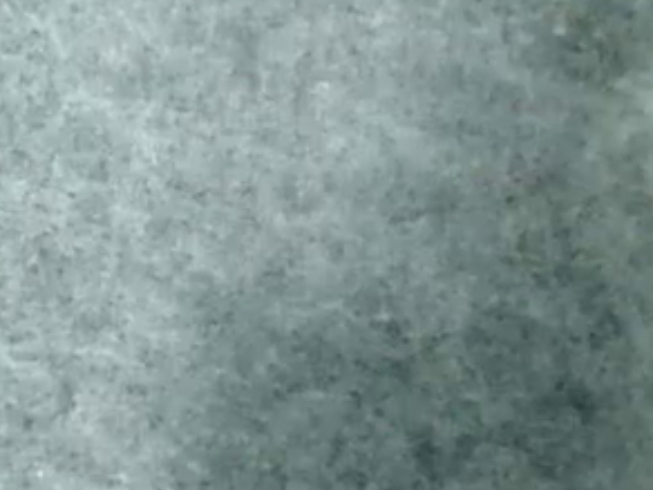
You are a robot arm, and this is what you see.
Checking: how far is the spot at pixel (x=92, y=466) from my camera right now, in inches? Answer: I'd say 5.4 in.
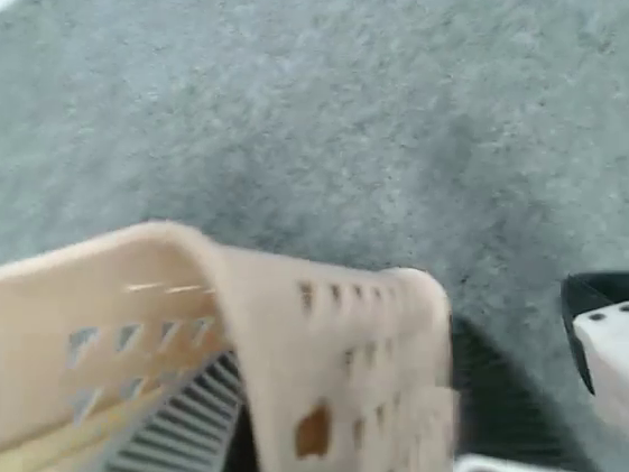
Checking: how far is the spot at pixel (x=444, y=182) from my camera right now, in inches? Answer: I'd say 11.8 in.
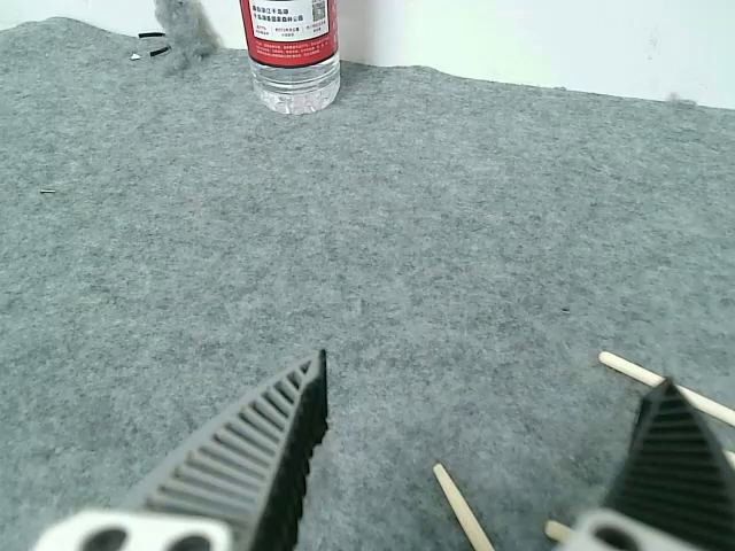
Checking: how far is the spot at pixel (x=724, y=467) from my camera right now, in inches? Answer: I'd say 3.4 in.
